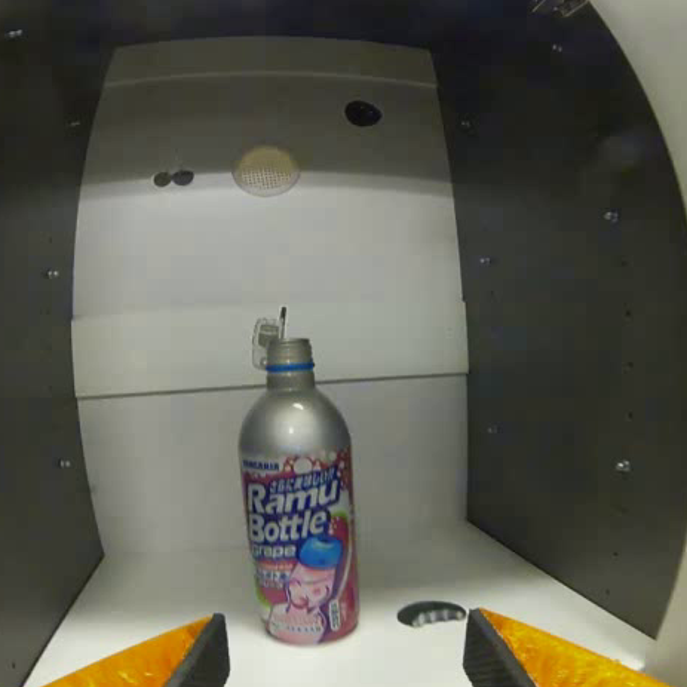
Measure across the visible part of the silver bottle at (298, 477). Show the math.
Actual size ≈ 5.5 cm
Opposite edges: (242, 481), (351, 475)
Size in the image = √((351 - 242)² + (481 - 475)²) = 109 px
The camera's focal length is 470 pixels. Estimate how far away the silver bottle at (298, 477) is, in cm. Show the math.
Distance from the camera = focal length · actual size / size in the image = 470 · 5.5 / 109 = 23.7 cm
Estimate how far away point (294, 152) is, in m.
0.359
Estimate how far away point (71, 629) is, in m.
0.234
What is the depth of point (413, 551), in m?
0.368
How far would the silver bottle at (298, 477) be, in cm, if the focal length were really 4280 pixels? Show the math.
Distance from the camera = focal length · actual size / size in the image = 4280 · 5.5 / 109 = 216.0 cm
